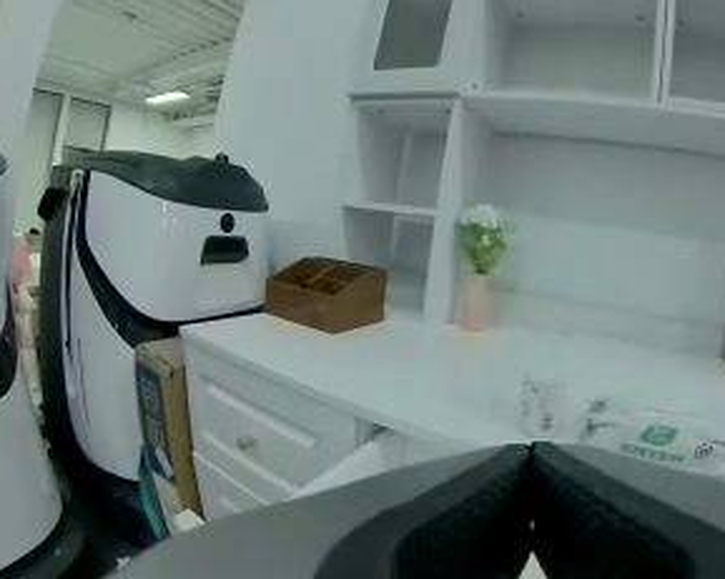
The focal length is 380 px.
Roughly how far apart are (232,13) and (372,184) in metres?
2.937

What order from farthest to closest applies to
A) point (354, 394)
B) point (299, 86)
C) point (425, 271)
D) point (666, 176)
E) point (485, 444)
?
1. point (299, 86)
2. point (425, 271)
3. point (666, 176)
4. point (354, 394)
5. point (485, 444)

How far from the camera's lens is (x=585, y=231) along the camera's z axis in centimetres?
77.7

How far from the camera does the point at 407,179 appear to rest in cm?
106.5

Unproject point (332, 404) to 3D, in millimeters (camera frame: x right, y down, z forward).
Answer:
(-42, 143, 490)

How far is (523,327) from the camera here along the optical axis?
866mm

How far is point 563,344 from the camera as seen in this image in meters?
0.718

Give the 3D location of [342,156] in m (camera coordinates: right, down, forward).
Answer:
(-0.058, -0.310, 0.906)

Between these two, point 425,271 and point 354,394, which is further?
point 425,271

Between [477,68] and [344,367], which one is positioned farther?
[477,68]

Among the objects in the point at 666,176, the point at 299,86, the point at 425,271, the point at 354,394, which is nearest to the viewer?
the point at 354,394

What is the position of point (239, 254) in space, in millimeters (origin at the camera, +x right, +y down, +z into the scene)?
(-345, -95, 1130)

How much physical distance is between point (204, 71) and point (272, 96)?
134.53 inches

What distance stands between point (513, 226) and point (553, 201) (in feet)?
0.399

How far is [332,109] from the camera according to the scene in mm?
1207

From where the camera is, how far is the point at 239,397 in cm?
61.5

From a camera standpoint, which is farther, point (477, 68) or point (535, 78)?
point (535, 78)

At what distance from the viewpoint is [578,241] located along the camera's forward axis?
0.791 metres

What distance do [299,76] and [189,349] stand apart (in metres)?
1.029

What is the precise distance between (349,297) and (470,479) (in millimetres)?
667

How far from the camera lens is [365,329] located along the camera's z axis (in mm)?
771

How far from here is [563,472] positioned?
0.081m

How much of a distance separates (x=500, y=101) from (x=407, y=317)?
1.707 feet
